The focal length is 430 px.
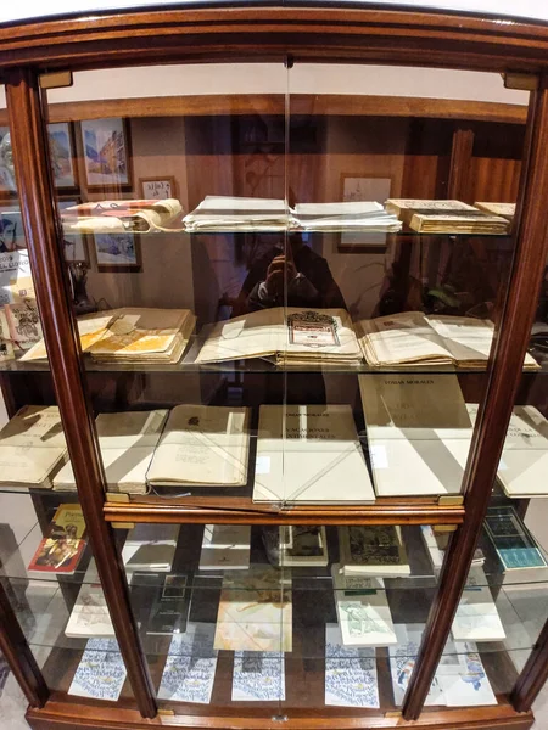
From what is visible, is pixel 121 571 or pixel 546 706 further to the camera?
pixel 546 706

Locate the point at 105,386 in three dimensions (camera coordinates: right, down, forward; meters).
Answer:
(-0.37, 0.05, 0.95)

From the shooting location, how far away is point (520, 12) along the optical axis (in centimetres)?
59

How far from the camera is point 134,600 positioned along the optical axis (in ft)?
3.85

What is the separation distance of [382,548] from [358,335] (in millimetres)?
583

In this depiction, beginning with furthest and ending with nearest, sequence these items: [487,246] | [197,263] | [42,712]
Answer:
[42,712] → [197,263] → [487,246]

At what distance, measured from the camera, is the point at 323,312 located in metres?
1.05

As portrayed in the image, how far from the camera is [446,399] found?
104 cm

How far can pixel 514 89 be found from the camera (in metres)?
0.65

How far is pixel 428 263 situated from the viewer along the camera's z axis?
101cm

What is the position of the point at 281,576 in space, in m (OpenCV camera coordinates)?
(0.02, 0.57, 1.16)

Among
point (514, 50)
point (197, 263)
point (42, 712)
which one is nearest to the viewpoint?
point (514, 50)

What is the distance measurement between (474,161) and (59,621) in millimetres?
1627

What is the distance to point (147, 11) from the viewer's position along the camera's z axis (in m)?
0.57

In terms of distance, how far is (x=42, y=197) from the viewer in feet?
2.19

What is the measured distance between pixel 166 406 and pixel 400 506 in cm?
60

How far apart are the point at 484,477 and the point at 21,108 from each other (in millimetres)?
1012

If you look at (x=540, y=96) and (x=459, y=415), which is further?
(x=459, y=415)

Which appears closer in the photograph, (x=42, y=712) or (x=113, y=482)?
(x=113, y=482)

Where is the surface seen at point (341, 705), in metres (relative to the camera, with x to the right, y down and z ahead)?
(0.19, 0.98, 1.24)

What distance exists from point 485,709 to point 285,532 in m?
0.79

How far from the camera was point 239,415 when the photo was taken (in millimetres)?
1095

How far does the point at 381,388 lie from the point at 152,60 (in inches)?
31.1
